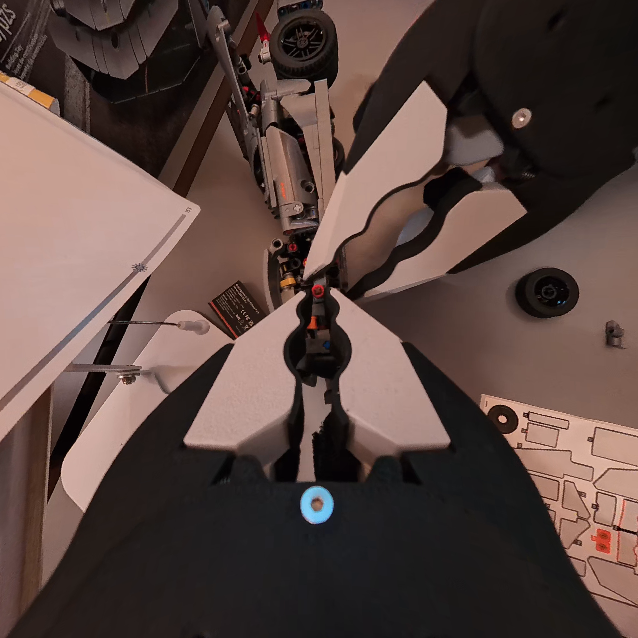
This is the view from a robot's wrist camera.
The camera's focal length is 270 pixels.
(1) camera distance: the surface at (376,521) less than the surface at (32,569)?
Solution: Yes.
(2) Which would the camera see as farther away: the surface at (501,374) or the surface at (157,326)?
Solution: surface at (157,326)
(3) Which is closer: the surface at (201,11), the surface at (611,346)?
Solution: surface at (611,346)
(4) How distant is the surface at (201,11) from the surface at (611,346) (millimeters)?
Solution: 516
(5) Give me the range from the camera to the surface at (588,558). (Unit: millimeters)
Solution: 212
